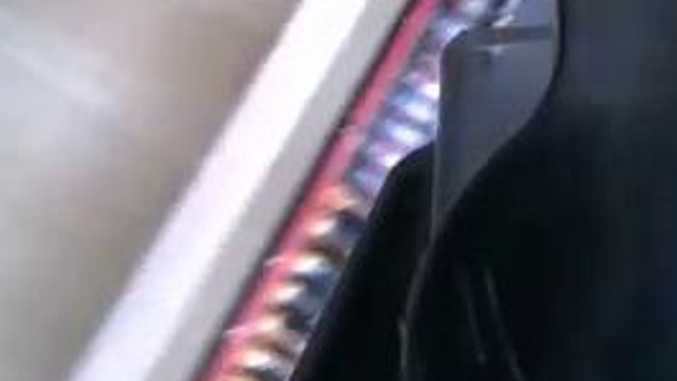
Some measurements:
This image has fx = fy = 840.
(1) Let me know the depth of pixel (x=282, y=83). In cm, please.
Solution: It's roughly 38 centimetres from the lens.
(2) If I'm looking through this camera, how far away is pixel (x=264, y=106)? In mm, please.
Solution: The camera is 376 millimetres from pixel (x=264, y=106).
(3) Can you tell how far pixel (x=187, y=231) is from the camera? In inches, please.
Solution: About 14 inches.
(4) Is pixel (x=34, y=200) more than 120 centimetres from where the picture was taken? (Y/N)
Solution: N
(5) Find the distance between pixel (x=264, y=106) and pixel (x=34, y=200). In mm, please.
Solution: I get 208 millimetres.
